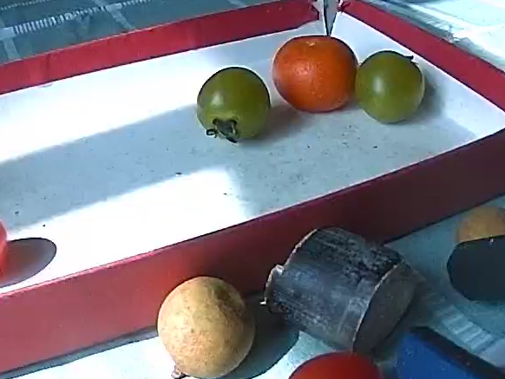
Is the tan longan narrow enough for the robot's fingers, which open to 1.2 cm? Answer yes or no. No.
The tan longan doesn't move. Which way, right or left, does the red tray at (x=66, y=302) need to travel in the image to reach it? Right.
